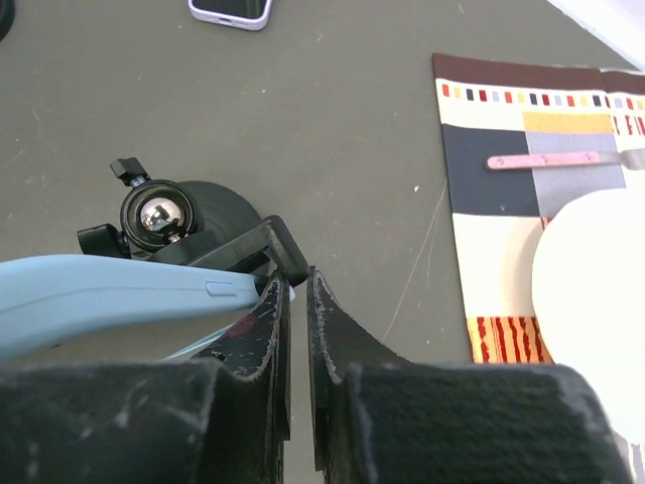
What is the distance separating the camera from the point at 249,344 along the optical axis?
0.303ft

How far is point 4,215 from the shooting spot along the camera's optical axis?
1.044 feet

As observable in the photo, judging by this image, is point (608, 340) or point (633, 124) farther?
point (633, 124)

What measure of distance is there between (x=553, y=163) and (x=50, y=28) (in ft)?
1.70

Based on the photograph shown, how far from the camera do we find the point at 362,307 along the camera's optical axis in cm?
32.9

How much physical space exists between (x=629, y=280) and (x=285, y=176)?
317 millimetres

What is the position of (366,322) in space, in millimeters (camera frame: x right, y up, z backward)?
(36, -63, -326)

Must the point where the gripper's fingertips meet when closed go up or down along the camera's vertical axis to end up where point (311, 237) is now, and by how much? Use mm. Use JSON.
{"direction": "up", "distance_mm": 27}

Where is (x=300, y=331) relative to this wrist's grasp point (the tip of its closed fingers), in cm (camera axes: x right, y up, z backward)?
(-1.4, -4.9, -16.8)

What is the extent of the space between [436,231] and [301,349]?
0.527ft

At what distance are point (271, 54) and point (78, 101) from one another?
18.9 cm

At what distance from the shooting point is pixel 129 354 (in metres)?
0.29

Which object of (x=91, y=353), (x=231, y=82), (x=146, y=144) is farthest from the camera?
(x=231, y=82)

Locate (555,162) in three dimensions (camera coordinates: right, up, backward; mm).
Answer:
(238, 84, -398)

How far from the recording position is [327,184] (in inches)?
14.28

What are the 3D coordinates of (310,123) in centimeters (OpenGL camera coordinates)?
(-1.1, 11.8, -38.2)

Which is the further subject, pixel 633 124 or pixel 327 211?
pixel 633 124

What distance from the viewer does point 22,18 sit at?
381 mm

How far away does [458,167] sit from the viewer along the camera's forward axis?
38.3 cm

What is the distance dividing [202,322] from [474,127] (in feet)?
1.05

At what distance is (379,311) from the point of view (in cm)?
33.0

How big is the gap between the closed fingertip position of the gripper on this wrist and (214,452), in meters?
0.11

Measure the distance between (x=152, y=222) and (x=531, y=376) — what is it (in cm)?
20.9

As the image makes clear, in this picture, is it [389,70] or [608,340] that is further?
[389,70]

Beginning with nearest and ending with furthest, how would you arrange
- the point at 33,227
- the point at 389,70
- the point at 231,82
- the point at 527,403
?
the point at 527,403, the point at 33,227, the point at 231,82, the point at 389,70

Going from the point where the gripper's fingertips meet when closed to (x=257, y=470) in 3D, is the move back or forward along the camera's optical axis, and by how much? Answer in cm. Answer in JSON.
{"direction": "back", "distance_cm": 8.3}

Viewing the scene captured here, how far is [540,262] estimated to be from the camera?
0.32 metres
